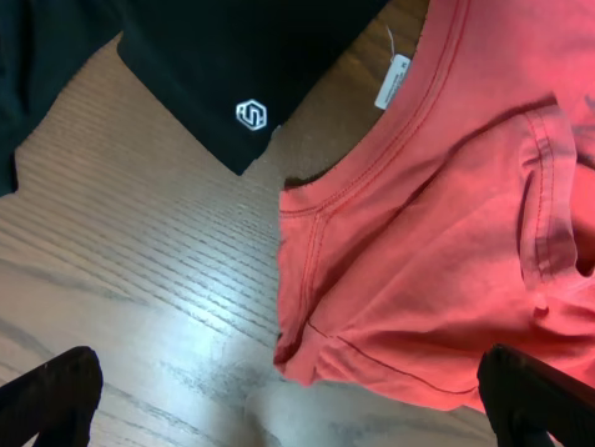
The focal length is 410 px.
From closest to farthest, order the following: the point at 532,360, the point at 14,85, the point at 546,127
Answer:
the point at 532,360 → the point at 14,85 → the point at 546,127

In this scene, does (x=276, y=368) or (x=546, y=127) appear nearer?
(x=546, y=127)

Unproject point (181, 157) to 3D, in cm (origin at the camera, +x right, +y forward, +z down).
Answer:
(-7.1, 24.8, -4.0)

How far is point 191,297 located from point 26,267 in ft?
0.354

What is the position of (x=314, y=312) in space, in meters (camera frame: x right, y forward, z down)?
(0.011, 0.251, 0.055)

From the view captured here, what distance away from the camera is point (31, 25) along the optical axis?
219mm

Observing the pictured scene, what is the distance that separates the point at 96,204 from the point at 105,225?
0.047ft

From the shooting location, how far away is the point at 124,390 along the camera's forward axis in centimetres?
27.2

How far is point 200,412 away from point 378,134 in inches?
8.63

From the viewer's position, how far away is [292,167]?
250 millimetres

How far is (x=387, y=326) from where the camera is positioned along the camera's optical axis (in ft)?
0.822

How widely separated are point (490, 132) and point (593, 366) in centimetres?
16.8

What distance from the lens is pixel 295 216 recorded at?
252mm

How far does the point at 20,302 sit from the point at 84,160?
0.105 m

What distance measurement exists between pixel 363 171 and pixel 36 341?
242 millimetres

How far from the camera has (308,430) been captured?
11.00 inches

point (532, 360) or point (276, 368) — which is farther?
point (276, 368)

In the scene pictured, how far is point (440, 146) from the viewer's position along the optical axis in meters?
0.247

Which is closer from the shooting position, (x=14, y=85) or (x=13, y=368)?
(x=14, y=85)

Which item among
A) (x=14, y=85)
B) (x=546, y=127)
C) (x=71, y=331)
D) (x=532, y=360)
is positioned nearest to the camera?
(x=532, y=360)

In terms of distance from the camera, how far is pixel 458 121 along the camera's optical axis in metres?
0.246

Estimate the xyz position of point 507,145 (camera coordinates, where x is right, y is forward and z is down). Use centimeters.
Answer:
(12.5, 24.3, -4.7)

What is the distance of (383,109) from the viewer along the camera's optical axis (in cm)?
24.6
